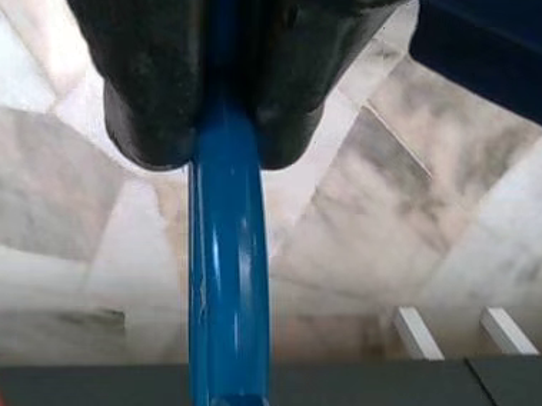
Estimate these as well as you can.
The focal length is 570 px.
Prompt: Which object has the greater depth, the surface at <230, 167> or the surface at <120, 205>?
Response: the surface at <120, 205>

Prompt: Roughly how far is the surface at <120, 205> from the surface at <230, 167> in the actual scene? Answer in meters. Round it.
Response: 0.86 m

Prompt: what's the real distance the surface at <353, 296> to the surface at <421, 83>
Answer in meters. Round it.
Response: 0.43 m

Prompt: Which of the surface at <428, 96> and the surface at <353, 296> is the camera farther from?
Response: the surface at <353, 296>

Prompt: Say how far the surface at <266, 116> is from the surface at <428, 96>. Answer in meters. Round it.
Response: 0.89 m

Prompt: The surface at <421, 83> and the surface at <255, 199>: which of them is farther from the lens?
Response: the surface at <421, 83>

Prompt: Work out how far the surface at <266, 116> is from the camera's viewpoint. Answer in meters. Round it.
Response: 0.08 m

